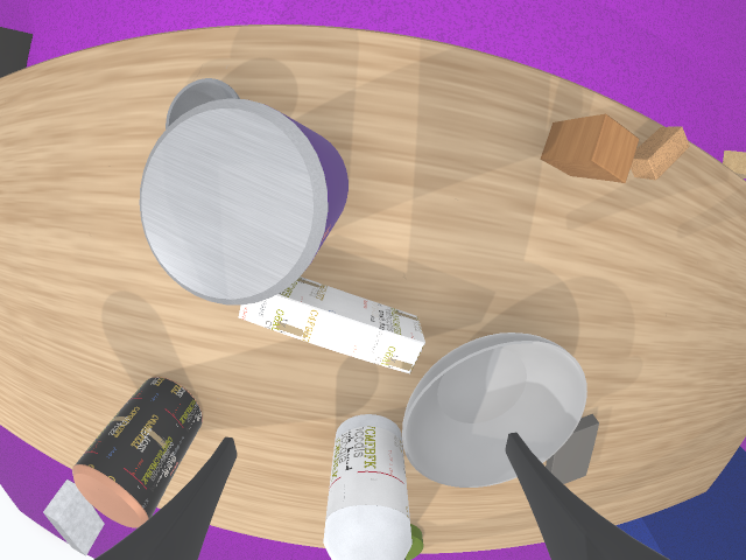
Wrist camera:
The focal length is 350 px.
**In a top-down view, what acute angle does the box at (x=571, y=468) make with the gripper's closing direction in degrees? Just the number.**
78

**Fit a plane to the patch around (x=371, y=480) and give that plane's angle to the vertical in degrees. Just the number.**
0

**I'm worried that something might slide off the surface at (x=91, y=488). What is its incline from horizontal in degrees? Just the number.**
0

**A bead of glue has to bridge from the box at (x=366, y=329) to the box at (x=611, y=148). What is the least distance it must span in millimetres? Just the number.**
137

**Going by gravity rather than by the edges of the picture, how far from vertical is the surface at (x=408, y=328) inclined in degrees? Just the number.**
0

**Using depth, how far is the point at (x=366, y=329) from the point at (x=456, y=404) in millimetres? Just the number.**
117

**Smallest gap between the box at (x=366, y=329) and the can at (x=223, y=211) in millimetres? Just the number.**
18

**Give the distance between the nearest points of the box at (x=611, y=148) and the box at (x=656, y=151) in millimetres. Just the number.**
43

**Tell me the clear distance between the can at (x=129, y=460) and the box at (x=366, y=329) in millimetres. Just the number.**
117

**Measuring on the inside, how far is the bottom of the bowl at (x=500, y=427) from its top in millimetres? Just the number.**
46

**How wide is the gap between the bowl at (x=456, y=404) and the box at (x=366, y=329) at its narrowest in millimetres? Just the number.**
9

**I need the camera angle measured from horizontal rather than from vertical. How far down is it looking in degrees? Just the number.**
71

